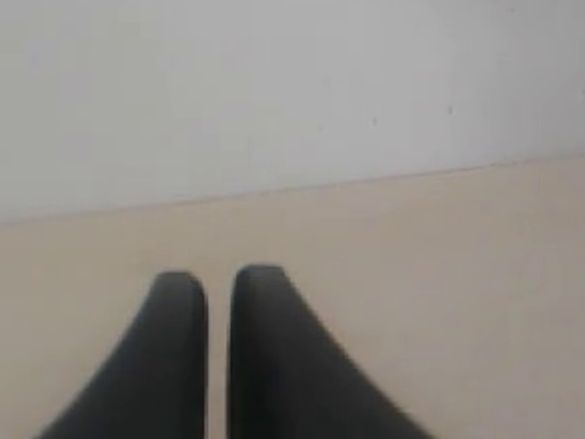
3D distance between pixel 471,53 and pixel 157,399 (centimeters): 62.2
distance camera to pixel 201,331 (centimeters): 9.8
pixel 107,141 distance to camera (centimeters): 69.0
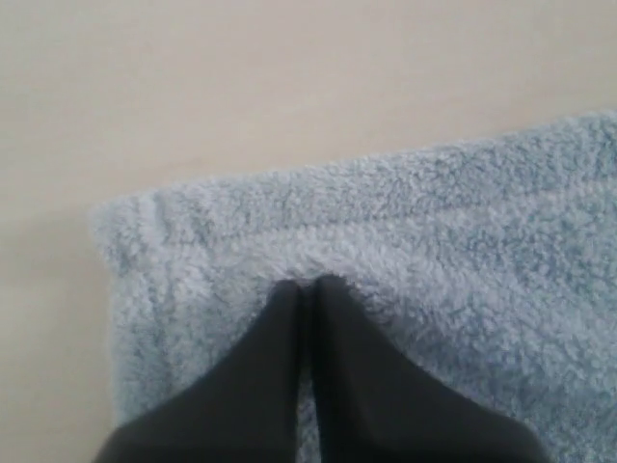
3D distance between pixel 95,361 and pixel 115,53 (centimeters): 9.7
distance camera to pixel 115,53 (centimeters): 15.8
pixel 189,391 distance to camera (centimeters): 6.8
